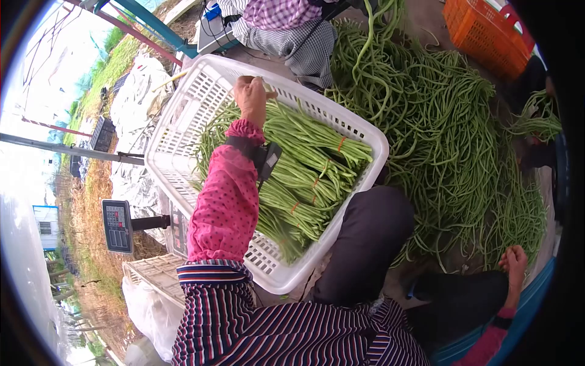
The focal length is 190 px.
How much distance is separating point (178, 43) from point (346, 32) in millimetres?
922

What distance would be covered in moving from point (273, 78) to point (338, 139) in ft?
0.708

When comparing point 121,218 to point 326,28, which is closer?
point 326,28

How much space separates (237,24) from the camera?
1.524ft

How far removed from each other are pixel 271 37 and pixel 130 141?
1.931 meters

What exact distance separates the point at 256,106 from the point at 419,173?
0.568 meters

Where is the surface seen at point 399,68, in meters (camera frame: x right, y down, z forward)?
(0.465, -0.434, 0.535)

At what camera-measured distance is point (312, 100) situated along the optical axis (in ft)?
1.297

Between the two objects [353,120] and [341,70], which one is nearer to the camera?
[353,120]

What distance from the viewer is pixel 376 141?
1.137 ft

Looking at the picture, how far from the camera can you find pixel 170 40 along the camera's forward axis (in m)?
0.737

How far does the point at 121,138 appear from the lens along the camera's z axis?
4.940 ft

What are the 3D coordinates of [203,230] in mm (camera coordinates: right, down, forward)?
(-113, 75, 248)

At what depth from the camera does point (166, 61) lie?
168.5 cm

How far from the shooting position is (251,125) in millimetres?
306

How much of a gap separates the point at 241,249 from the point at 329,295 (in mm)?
213

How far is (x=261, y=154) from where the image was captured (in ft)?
1.027

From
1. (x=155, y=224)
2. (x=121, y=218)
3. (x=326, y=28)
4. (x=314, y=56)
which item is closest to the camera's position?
(x=326, y=28)

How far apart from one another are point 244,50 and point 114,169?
1858 millimetres

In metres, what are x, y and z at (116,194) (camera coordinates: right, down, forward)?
(-1.766, 0.175, 1.424)

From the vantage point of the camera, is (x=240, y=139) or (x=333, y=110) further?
(x=333, y=110)

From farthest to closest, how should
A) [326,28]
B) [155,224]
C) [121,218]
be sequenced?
[155,224], [121,218], [326,28]

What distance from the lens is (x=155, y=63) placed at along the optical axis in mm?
1671
